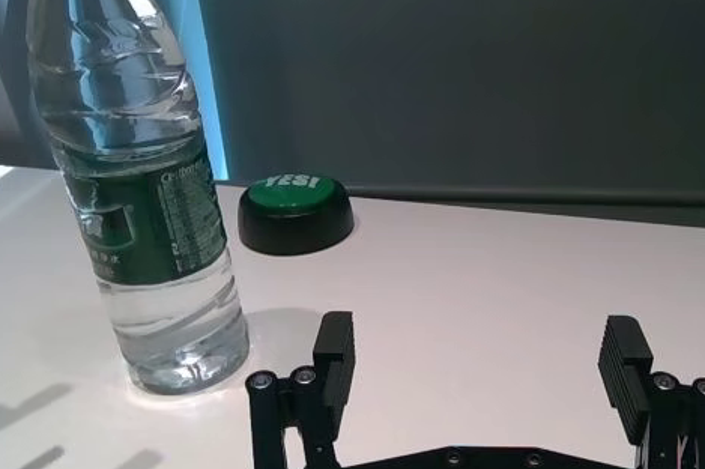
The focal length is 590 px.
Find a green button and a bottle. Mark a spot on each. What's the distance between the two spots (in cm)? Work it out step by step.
Green button: pixel (290, 191), depth ≈ 42.8 cm
Bottle: pixel (116, 104), depth ≈ 23.3 cm
Offset in the image plane ≈ 2.4 cm
Depth offset = 42.8 - 23.3 = 19.5 cm
Straight-line distance = sqrt(offset in the image plane^2 + depth offset^2) = sqrt(2.4^2 + 19.5^2) = 19.6 cm
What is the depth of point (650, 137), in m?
0.951
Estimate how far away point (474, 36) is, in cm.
90.4
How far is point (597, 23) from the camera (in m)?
0.875
